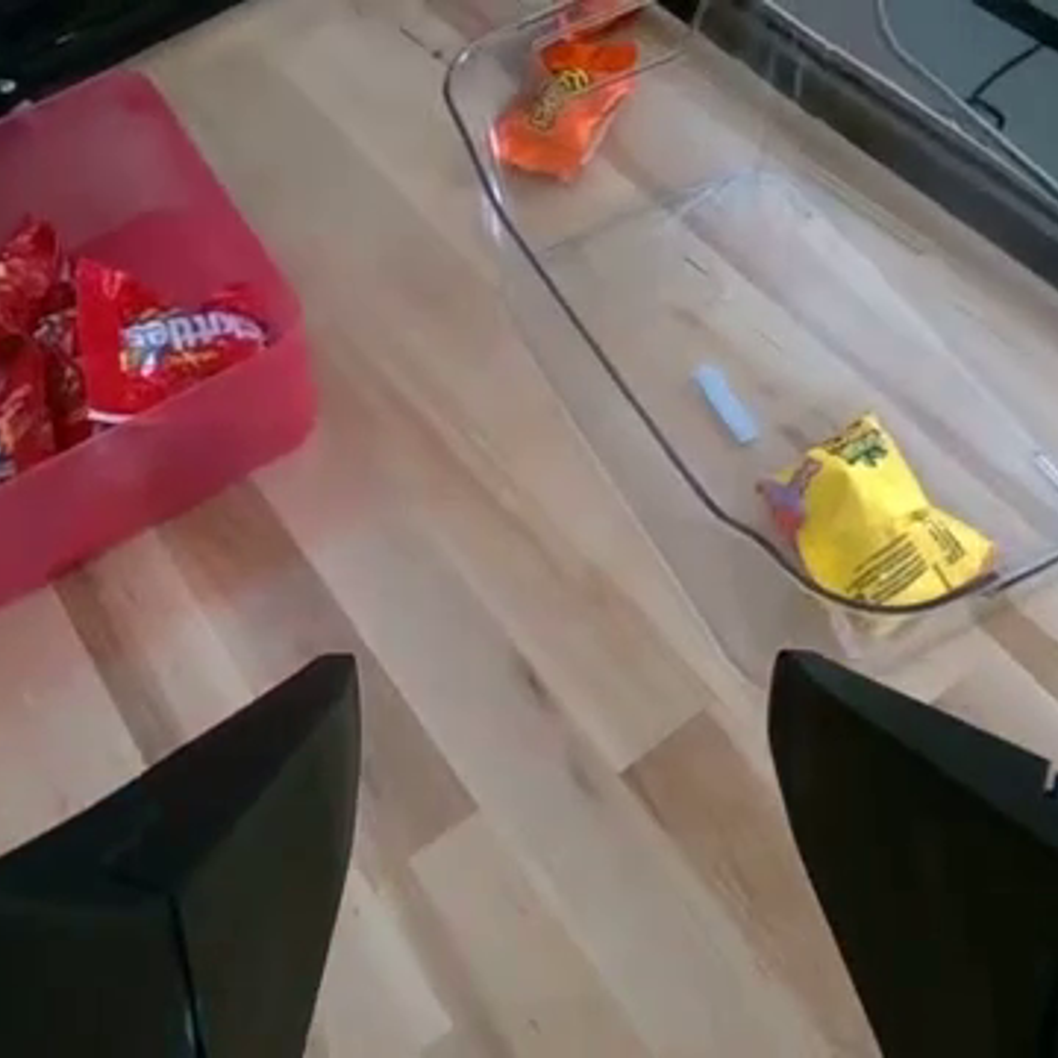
[request] Going left to right through the image, is the yellow candy packet near (891, 553) the first of the orange packet near (551, 127) and the yellow candy packet near (891, 553) you would count?
[reply] no
[request] Viewed from the camera, which direction does the orange packet near (551, 127) move if it trades places with the shiny red candy packet near (154, 348): right or left?
[reply] left
[request] If the yellow candy packet near (891, 553) is struck on the side facing toward the shiny red candy packet near (154, 348), which way does it get knocked from the camera's view, right or left?
[reply] right
